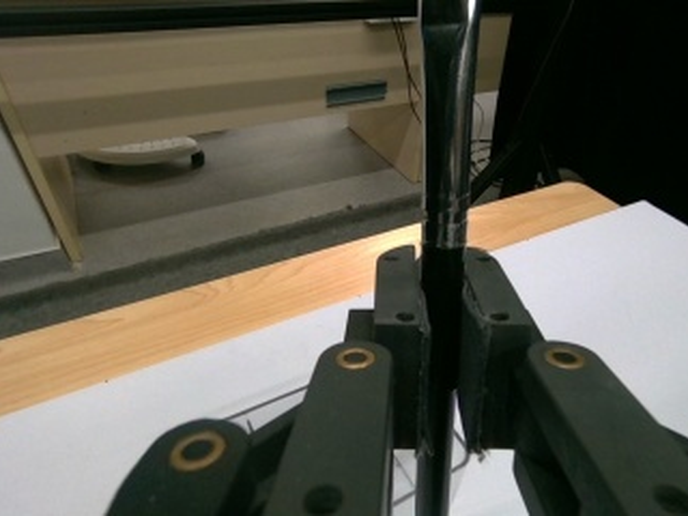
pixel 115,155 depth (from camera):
166.1 centimeters.
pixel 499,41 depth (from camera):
157.7 centimeters.
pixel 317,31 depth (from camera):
130.6 centimeters.
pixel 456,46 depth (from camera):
7.3 centimeters.
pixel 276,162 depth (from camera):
189.0 centimeters.
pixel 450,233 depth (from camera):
8.5 centimeters.
